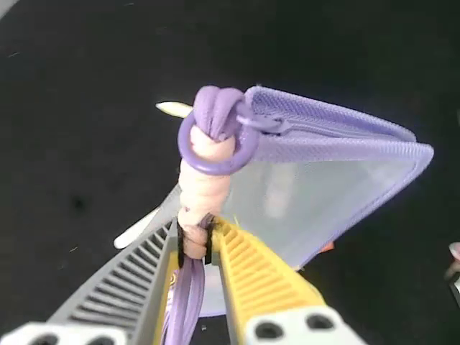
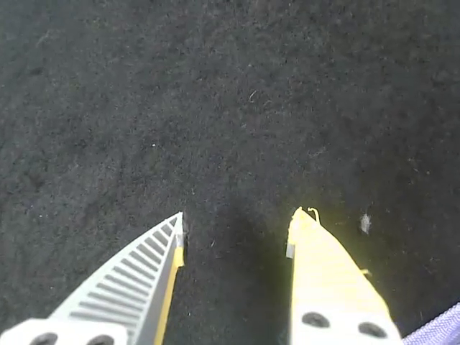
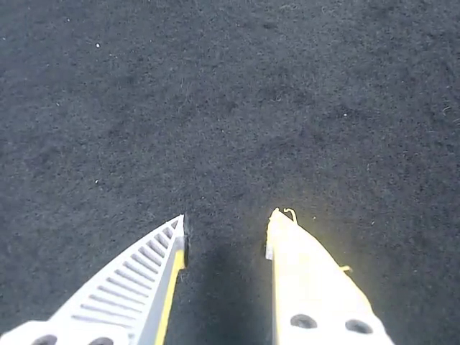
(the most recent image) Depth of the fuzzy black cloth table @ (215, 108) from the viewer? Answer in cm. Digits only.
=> 16.4
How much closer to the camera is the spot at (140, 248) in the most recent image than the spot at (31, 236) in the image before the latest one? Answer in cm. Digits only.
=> 5.4
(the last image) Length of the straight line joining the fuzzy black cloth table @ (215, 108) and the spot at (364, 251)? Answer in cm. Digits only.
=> 9.6
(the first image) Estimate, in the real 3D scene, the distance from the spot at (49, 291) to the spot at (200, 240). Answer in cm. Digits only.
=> 26.3
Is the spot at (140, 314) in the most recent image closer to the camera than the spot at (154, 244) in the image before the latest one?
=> Yes.
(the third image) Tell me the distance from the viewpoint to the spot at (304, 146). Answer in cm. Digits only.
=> 15.9
